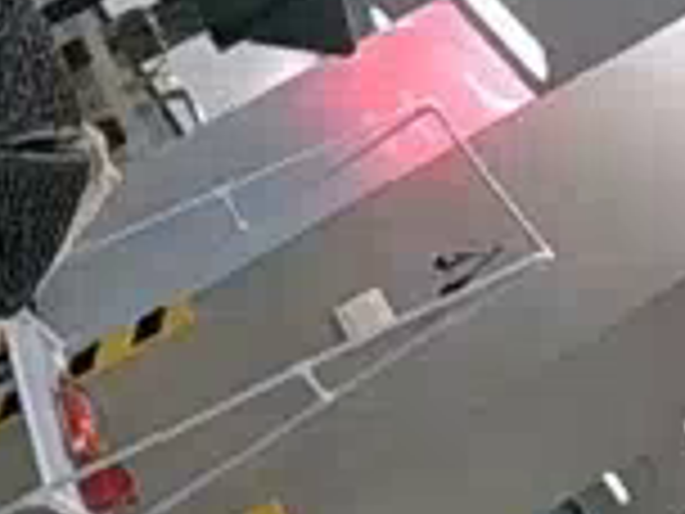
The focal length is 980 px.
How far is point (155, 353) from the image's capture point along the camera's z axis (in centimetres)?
251.0

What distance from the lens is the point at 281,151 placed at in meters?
2.778

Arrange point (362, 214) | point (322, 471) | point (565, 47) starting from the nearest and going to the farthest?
point (322, 471)
point (362, 214)
point (565, 47)

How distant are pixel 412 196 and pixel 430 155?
5.66 inches

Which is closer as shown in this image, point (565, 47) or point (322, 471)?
point (322, 471)

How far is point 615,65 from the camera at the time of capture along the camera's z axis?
2551mm

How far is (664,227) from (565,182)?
27.5 centimetres

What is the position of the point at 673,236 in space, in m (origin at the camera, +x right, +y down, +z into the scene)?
(0.768, -0.047, 2.226)

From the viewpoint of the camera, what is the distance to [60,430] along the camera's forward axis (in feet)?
7.080

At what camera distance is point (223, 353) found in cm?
245.0

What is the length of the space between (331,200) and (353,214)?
0.076 metres

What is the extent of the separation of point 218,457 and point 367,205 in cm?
72.8

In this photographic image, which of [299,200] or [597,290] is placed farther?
[299,200]

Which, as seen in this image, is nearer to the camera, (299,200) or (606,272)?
(606,272)

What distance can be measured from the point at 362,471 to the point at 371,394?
0.170m

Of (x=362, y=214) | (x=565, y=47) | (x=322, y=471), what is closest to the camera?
(x=322, y=471)

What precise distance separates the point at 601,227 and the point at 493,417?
51.1 cm

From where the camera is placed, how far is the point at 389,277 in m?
2.417

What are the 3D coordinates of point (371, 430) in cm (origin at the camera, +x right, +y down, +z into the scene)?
(7.0, 37.7, 221.5)

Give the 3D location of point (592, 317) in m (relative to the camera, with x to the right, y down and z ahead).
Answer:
(0.562, 0.134, 2.184)

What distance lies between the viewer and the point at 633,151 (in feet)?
7.812

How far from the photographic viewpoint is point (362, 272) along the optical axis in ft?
8.023

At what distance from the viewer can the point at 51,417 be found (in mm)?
2183
